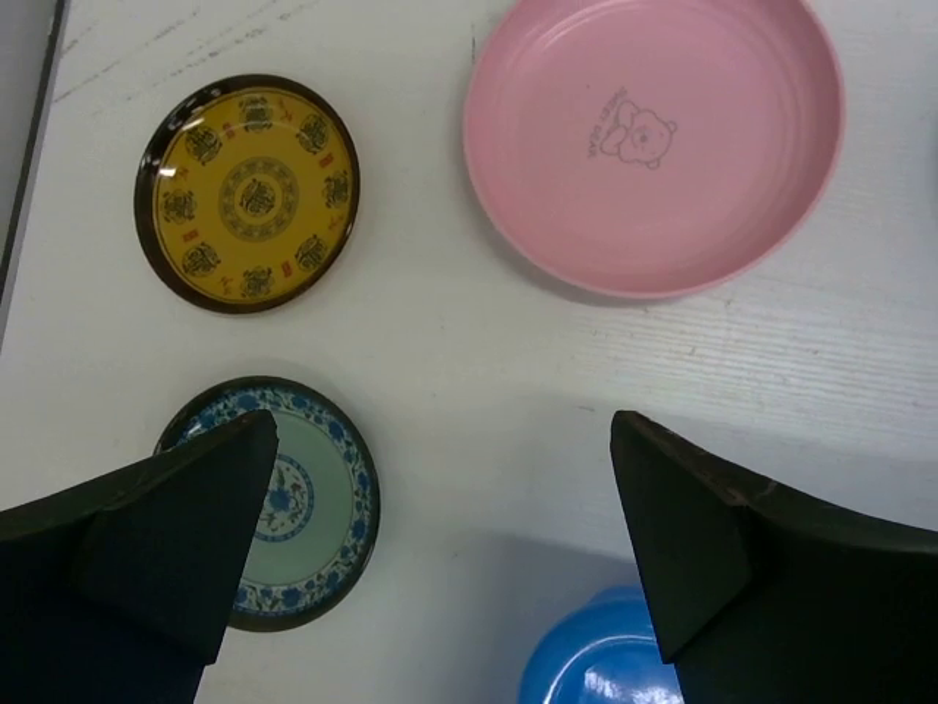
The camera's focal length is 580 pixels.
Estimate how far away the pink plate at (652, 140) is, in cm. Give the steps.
Physical span: about 20.0 cm
Edge pixels: (465, 148), (839, 148)
Span in the image = 839 - 465 = 374 px
Depth = focal length * physical span / span in the image = 580 * 20.0 / 374 = 31.0 cm
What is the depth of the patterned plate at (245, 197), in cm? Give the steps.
Physical span: about 14.9 cm
Edge pixels: (246, 75), (246, 311)
Span in the image = 311 - 75 = 236 px
Depth = focal length * physical span / span in the image = 580 * 14.9 / 236 = 36.6 cm
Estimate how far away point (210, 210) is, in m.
0.37
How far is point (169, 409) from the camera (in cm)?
36.7
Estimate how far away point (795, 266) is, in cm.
31.7
